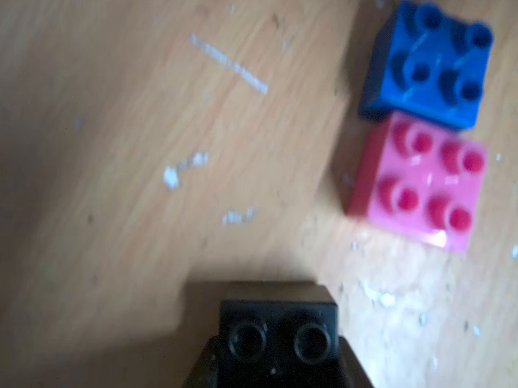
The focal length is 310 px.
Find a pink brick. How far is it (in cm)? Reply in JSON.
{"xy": [422, 167], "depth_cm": 9.0}
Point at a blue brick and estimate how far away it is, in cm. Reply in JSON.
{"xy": [429, 65], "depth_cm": 8.9}
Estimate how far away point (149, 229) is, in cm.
9.6
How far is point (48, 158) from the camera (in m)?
0.095
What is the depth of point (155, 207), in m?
0.097
